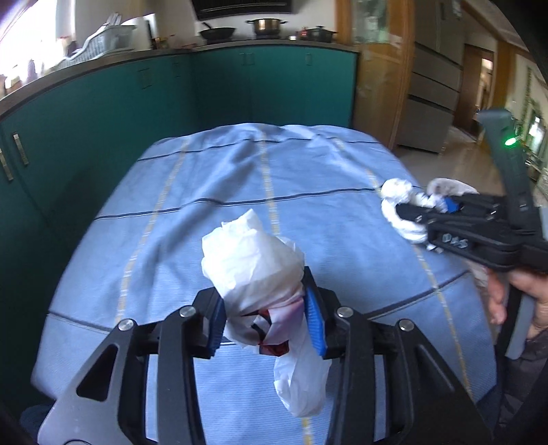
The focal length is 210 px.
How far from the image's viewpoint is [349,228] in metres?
0.216

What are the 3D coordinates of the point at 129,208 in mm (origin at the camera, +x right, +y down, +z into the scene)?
(-193, -17, 254)

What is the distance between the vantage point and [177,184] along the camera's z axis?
0.289 m

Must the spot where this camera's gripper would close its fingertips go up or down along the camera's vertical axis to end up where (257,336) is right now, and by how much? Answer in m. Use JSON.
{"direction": "down", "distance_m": 0.023}

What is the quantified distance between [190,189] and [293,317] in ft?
0.770

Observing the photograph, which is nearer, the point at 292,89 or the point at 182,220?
the point at 182,220

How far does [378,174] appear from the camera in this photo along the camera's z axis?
0.291 metres

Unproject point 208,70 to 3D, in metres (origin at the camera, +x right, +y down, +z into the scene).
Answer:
(-0.424, -1.113, 1.218)

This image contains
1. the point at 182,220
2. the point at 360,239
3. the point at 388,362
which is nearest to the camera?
the point at 388,362

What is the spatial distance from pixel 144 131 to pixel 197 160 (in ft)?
2.189

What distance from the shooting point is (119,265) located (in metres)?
0.185

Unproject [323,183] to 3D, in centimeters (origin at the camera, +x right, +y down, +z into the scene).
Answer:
(7.8, -5.0, 27.6)

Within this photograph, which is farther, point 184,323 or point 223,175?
point 223,175

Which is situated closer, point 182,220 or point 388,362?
point 388,362

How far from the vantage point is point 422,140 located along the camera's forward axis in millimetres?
1406

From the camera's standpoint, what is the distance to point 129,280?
0.565 feet

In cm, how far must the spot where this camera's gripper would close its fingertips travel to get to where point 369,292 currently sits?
10.0

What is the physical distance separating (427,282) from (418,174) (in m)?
1.483

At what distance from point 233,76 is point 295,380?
1.669 meters

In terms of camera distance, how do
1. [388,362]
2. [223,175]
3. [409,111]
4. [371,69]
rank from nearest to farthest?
[388,362] < [223,175] < [371,69] < [409,111]

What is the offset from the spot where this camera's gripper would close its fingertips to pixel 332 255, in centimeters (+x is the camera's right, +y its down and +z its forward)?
(6.3, -0.1, 6.2)

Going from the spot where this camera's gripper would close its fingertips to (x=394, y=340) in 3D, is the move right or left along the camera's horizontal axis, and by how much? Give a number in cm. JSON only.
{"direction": "right", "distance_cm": 4.9}

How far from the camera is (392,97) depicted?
886 mm

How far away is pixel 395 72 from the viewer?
781 millimetres

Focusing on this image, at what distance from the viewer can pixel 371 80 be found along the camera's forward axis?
106.8cm

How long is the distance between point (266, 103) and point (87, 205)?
55.35 inches

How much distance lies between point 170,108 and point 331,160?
1.066 m
